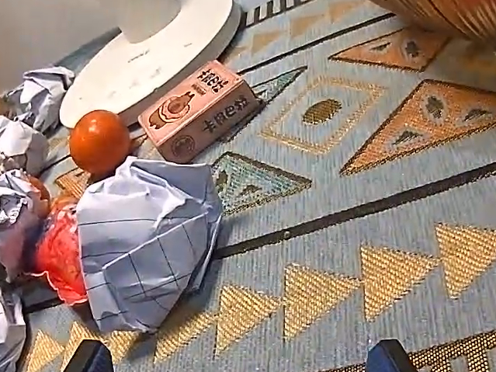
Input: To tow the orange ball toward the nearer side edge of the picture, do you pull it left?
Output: Yes.
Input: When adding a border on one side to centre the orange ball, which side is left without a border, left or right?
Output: Right.
